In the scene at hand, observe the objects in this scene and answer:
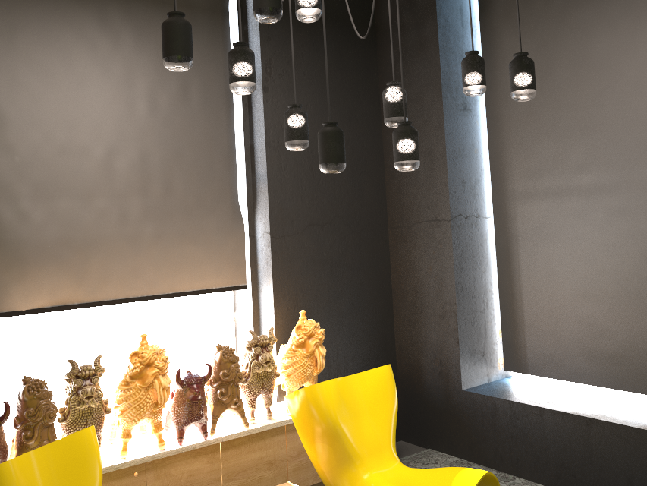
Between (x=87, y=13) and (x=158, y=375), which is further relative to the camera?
(x=87, y=13)

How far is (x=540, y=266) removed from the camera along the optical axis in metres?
4.75

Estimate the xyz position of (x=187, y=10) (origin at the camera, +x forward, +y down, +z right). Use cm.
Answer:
(461, -163, -96)

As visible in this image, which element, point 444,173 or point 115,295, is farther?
point 444,173

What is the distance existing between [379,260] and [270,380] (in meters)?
1.49

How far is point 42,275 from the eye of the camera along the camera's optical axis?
404 cm

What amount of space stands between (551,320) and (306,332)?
5.73 feet

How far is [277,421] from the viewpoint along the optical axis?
426cm

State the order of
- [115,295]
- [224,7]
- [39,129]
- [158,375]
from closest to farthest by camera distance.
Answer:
[158,375] → [39,129] → [115,295] → [224,7]

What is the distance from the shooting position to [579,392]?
15.1 feet

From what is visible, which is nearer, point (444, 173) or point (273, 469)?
point (273, 469)

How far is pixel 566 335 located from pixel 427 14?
2501 millimetres

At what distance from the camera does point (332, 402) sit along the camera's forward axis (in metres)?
3.65

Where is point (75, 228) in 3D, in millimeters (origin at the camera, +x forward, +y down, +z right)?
(4158, -89, -1527)

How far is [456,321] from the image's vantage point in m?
4.86

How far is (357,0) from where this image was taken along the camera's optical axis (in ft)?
17.2

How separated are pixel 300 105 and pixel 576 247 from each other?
7.46 feet

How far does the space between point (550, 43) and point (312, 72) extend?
1716 mm

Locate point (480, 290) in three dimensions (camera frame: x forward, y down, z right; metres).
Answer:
(5.00, 0.35, 1.16)

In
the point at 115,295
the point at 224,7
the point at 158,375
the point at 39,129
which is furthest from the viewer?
the point at 224,7

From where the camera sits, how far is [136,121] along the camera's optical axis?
4393 mm

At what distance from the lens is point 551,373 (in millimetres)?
4754

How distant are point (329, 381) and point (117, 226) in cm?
172
